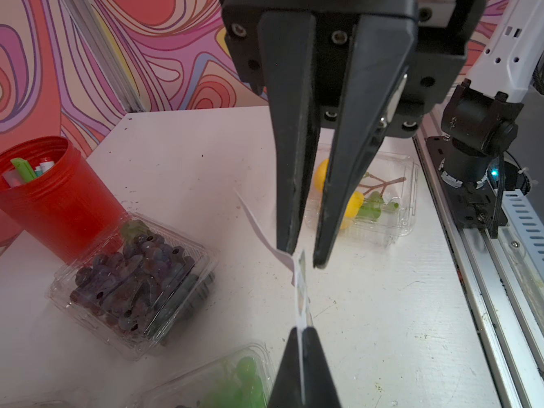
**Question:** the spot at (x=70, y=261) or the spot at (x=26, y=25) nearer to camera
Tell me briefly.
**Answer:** Going with the spot at (x=70, y=261).

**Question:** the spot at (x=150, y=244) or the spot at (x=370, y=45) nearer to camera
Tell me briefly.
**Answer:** Going with the spot at (x=370, y=45).

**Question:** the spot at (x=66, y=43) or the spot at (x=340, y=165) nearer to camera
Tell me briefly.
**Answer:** Going with the spot at (x=340, y=165).

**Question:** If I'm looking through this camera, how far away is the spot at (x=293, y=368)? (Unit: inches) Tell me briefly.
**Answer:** About 3.0 inches.

